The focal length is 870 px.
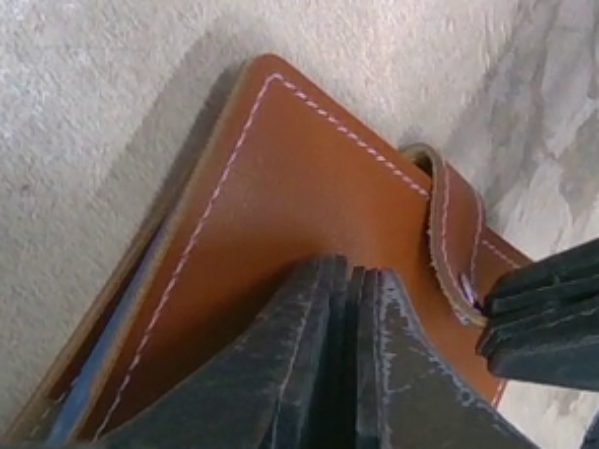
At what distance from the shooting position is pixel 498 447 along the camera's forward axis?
0.252 ft

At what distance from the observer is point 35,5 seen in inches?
4.75

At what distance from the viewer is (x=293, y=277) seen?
134mm

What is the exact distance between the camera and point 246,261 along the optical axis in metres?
0.14

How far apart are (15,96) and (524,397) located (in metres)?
0.17

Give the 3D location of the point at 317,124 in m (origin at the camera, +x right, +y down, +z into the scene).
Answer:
(0.003, -0.017, 0.147)

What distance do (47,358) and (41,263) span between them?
1.6 cm

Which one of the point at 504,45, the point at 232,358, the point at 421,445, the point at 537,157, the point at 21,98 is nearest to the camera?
the point at 421,445

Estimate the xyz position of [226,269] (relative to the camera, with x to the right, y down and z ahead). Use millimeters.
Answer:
(-11, 7, 139)

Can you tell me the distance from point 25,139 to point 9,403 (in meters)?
0.04

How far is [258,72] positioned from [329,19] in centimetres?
2.5

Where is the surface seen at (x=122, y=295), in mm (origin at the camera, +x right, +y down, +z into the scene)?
(-27, 10, 139)

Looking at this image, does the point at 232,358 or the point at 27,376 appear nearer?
the point at 232,358

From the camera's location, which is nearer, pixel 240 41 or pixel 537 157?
pixel 240 41

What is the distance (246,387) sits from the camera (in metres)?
0.09

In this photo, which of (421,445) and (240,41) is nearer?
(421,445)

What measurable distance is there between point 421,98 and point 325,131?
0.04 metres

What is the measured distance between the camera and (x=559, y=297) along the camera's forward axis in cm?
15.4

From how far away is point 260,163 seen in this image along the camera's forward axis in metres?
0.14

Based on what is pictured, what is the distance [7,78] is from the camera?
4.78 inches

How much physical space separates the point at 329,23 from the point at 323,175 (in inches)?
1.14

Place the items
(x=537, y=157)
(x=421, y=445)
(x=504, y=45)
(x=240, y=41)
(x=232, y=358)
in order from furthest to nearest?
(x=537, y=157), (x=504, y=45), (x=240, y=41), (x=232, y=358), (x=421, y=445)

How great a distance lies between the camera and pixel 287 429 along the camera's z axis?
83mm
